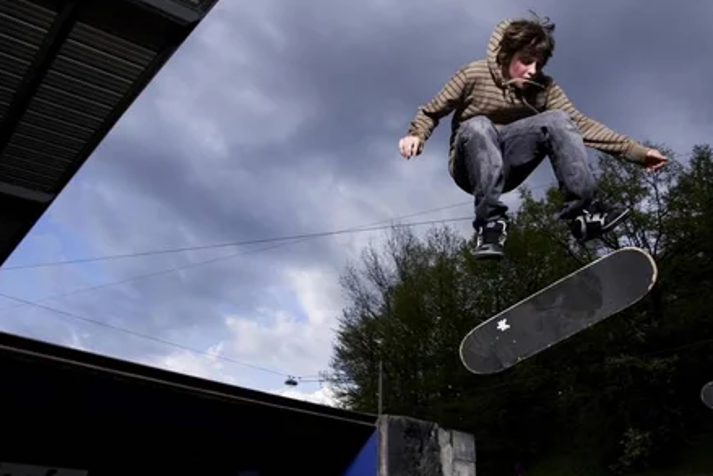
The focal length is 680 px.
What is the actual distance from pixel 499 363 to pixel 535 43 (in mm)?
1752

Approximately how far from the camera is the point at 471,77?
12.7 ft

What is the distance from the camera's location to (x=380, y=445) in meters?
3.03

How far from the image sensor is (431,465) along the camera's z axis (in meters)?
3.18

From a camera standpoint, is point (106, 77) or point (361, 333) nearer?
point (106, 77)

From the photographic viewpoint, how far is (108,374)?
8.01 feet

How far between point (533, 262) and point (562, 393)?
6.83 metres

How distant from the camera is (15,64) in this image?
5474mm

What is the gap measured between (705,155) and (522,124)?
2724cm

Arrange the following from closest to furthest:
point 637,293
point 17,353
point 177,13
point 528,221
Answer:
point 17,353 → point 637,293 → point 177,13 → point 528,221

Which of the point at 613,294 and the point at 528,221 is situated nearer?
the point at 613,294

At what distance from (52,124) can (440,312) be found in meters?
28.0

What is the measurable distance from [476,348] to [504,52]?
65.2 inches

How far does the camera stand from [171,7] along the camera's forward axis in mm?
4988

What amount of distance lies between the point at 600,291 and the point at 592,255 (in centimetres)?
2088

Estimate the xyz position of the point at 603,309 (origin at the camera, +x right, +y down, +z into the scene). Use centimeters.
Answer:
(130, 38, 353)

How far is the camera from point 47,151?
6.27m

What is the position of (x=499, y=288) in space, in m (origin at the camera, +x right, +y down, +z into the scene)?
(5.89, 2.07, 27.77)

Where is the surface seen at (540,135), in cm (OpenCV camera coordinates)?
(100, -55, 368)

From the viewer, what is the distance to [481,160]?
3635 mm

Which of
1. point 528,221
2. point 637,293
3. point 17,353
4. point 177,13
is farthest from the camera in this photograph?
point 528,221

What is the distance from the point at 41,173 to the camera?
649 centimetres

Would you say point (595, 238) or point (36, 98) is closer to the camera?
point (595, 238)
